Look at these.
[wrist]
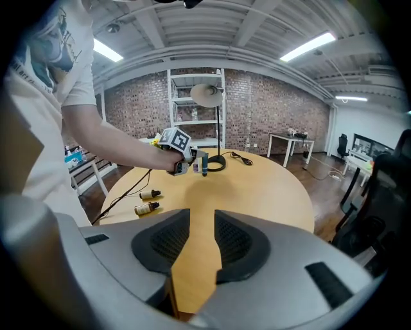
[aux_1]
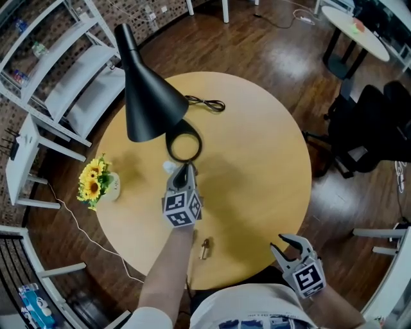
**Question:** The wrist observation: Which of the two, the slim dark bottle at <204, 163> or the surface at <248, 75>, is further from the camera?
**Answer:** surface at <248, 75>

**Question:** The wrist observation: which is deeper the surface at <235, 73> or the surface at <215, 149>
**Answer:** surface at <235, 73>

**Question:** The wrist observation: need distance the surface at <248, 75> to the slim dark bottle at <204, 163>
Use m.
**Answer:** 2.89

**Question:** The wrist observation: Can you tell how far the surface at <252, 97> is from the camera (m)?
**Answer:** 2.11

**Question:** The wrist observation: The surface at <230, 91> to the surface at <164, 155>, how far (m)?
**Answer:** 2.58

